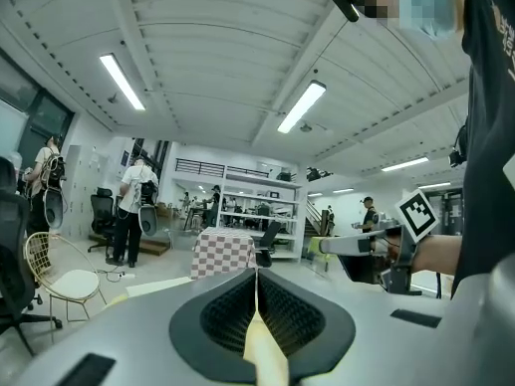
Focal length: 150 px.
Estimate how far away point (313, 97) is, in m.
1.66
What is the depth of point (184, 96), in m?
2.28
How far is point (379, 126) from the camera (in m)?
2.28
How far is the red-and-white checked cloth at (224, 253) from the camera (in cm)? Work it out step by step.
Real span ~ 71.3 cm
Edges: (193, 253), (255, 253)
Apparent span = 255 - 193 = 62 px
Depth = focal length * real span / apparent span = 150 * 71.3 / 62 = 172.5 cm
